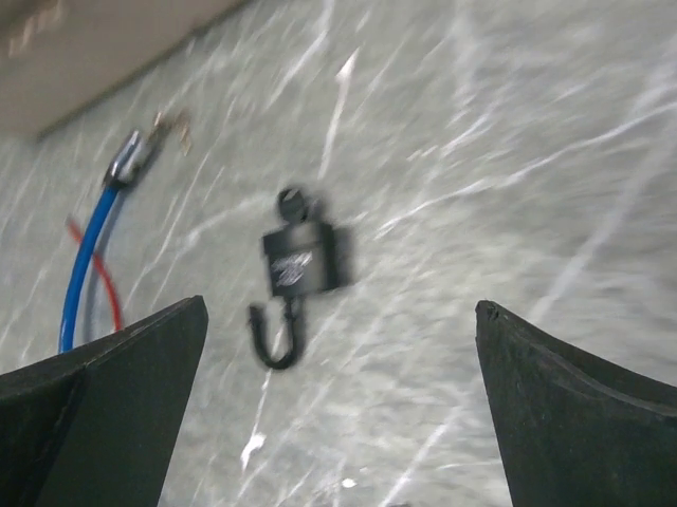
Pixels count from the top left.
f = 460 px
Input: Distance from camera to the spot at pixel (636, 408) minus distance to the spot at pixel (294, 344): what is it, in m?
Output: Close to -0.276 m.
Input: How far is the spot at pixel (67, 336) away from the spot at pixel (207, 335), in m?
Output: Close to 0.160 m.
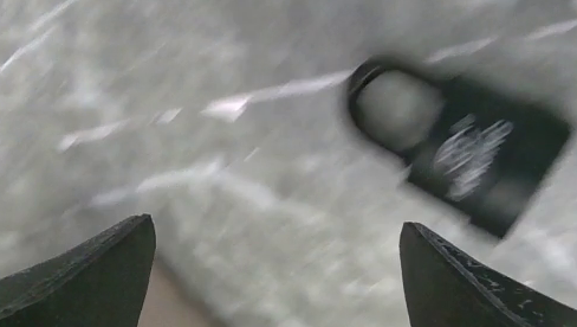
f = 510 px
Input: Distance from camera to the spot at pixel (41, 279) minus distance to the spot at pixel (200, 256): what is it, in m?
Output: Close to -0.205 m.
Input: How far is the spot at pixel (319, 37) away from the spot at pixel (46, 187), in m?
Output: Close to 0.212 m.
